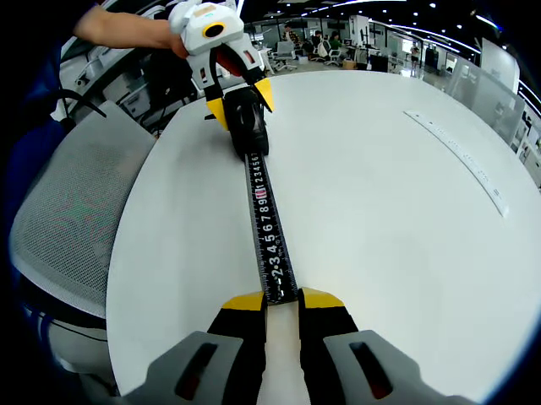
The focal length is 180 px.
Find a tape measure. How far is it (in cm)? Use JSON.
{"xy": [276, 274], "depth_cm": 12.0}
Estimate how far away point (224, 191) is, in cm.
20.5
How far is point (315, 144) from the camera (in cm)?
23.1
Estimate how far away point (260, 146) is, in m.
0.207
